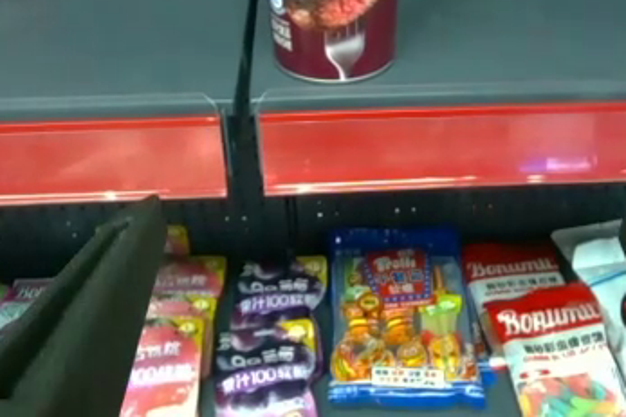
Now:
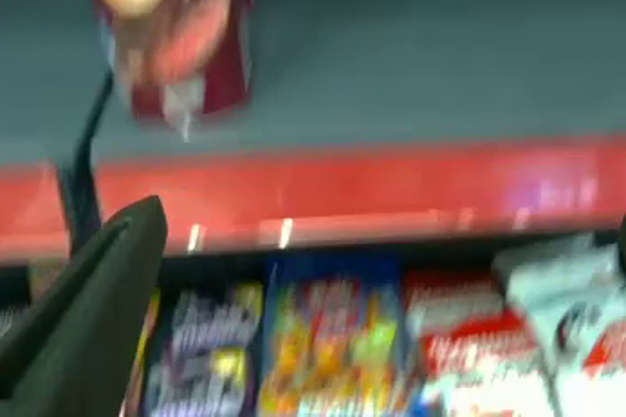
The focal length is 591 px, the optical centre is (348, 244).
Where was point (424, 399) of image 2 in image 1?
[491, 368]
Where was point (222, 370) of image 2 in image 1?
[292, 338]
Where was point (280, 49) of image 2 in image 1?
[406, 11]
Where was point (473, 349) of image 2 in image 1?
[539, 320]
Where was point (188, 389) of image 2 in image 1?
[258, 355]
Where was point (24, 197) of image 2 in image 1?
[188, 144]
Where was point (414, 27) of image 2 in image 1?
out of view
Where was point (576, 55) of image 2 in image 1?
out of view
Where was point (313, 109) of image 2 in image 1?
[455, 66]
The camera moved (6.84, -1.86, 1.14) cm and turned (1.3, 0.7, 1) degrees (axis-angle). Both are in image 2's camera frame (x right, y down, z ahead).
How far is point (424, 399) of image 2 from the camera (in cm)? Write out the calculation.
In image 1: (491, 368)
Lens distortion: small
Corrected for the turn = (491, 368) rotated by (-1.3, -0.7, -1) degrees = (486, 379)
Parallax in x = 486 − 424 = 62 px
Pixels from centre = 486 − 348 = 138 px
Depth = (focal length × move right − pixels from centre × move ahead) / parallax = (591 × 6.84 − 138 × 1.14) / 62 = (4042.44 − 157.32) / 62 = 3885.12 / 62 = 62.7 cm
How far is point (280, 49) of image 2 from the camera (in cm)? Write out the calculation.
In image 1: (406, 11)
Lens distortion: small
Corrected for the turn = (406, 11) rotated by (-1.3, -0.7, -1) degrees = (394, 26)
Parallax in x = 394 − 280 = 114 px
Pixels from centre = 394 − 348 = 46 px
Depth = (focal length × move right − pixels from centre × move ahead) / parallax = (591 × 6.84 − 46 × 1.14) / 114 = (4042.44 − 52.44) / 114 = 3990 / 114 = 35.0 cm
